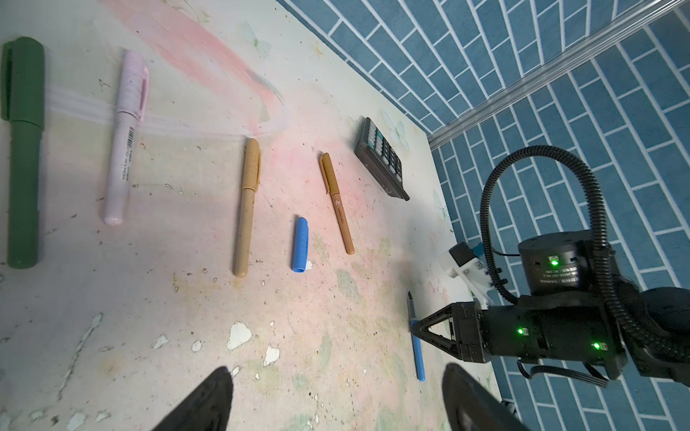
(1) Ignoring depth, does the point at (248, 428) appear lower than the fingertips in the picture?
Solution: yes
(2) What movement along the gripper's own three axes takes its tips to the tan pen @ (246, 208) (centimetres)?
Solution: 8.3 to the left, 0.5 up, 15.7 forward
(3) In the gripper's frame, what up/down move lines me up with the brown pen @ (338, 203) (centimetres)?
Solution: 2.5 down
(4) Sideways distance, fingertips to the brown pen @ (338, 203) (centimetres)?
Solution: 0.7 to the right
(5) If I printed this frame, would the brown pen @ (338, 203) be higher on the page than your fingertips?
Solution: yes
